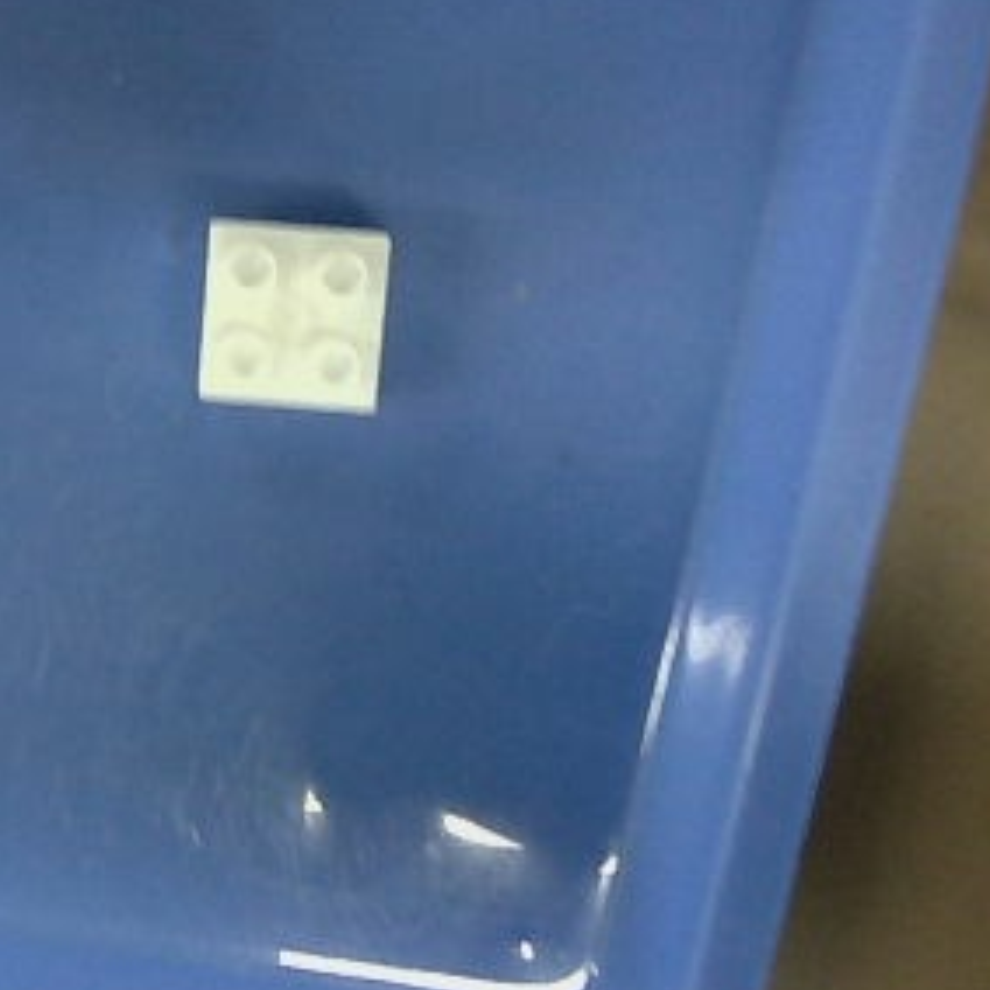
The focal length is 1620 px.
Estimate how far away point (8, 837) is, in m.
0.327
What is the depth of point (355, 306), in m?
0.288
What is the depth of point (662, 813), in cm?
32.0
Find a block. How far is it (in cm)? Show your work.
Pixel: (295, 292)
Edges: (287, 409), (300, 224)
Size in the image = sqrt((300 - 287)^2 + (409 - 224)^2) = 185 px
Real size: about 3.3 cm
Distance from the camera = focal length * real size / size in the image = 1620 * 3.3 / 185 = 28.9 cm
